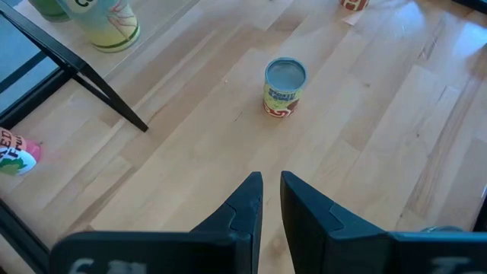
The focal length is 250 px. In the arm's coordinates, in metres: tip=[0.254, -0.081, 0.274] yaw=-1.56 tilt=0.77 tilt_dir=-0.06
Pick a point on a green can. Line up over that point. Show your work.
Green can: pixel (286, 75)
Spot straight below the gripper: (240, 229)
Error right in the picture ≈ 0.064 m
Error up in the picture ≈ 0.217 m
Picture right, in the arm's axes = (cos(yaw), sin(yaw)) = (cos(-1.56), sin(-1.56)) = (0.011, -1.000)
Picture up, in the arm's axes = (-sin(yaw), cos(yaw)) = (1.000, 0.011)
Move = error right × picture right + error up × picture up = 0.064 × (0.011, -1.000) + 0.217 × (1.000, 0.011) = (0.218, -0.062) m
New position = tip + move = (0.254, -0.081) + (0.218, -0.062) = (0.472, -0.143) m
Distance to move = √(0.218² + (-0.062)²) = 0.227 m
Lined up already (within 0.02 m)? 0.227 ≥ 0.02, so no
